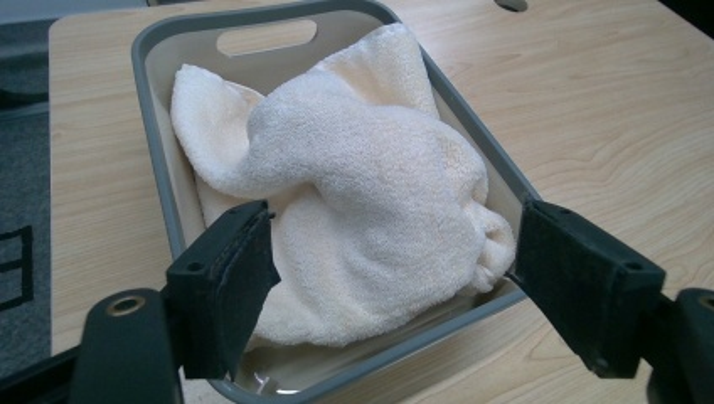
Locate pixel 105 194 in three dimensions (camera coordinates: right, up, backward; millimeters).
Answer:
(-194, 6, -279)

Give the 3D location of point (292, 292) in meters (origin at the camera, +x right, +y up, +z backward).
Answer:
(-0.035, -0.048, -0.196)

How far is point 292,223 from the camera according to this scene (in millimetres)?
207

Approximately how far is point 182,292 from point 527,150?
0.357 metres

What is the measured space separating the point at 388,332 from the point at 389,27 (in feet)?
0.682

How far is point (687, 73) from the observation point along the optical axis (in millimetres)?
457

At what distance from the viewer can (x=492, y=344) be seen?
0.831 ft

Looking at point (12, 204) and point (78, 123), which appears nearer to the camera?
point (78, 123)

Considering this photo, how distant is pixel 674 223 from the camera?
32.8cm

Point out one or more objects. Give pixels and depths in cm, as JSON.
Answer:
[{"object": "towel", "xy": [371, 192], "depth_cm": 18.0}]

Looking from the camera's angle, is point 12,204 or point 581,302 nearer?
point 581,302

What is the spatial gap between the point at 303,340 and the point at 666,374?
0.148 m

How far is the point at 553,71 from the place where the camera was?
1.402ft

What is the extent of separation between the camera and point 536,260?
0.091 meters

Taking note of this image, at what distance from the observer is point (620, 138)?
1.246 feet

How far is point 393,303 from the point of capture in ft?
0.606

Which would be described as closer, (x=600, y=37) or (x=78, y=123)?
(x=78, y=123)

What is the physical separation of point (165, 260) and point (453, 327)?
202 mm
